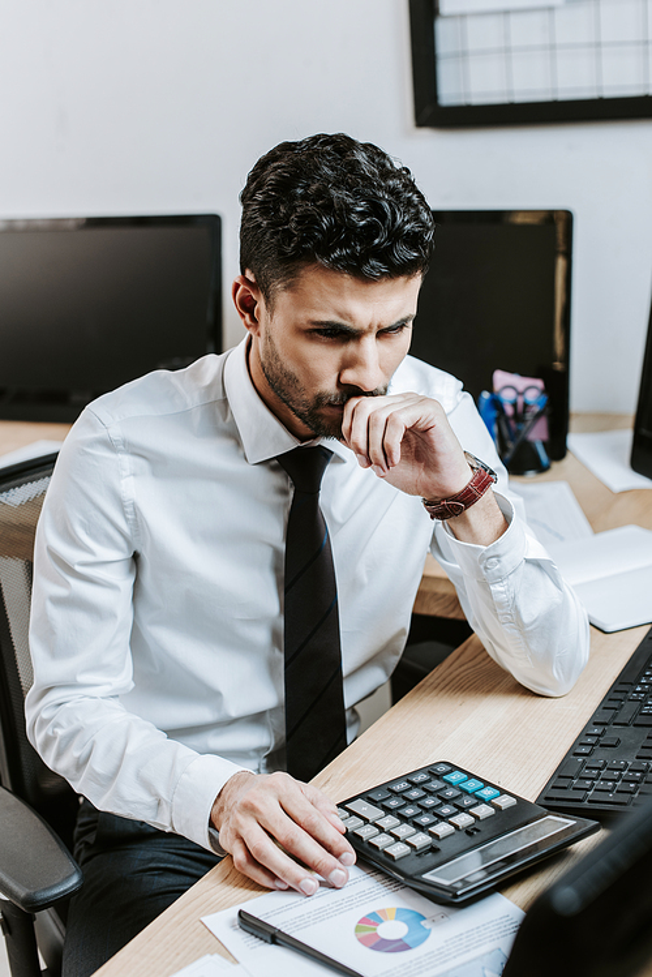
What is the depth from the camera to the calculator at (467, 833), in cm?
73.0
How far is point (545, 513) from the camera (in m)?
1.479
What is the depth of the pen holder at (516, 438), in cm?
170.7
